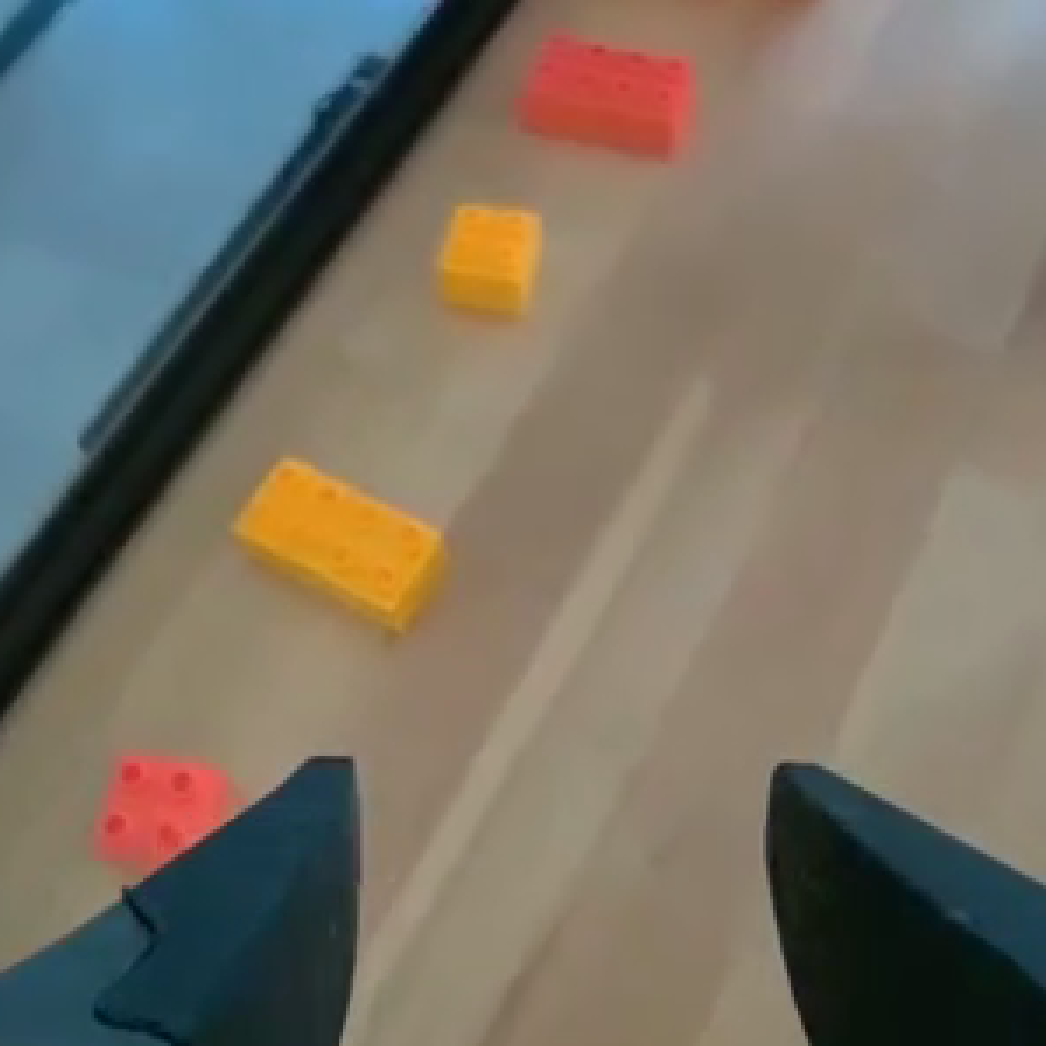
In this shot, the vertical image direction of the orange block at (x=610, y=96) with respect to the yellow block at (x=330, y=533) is up.
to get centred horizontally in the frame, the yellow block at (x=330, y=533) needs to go right.
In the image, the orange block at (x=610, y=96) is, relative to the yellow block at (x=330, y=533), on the right.
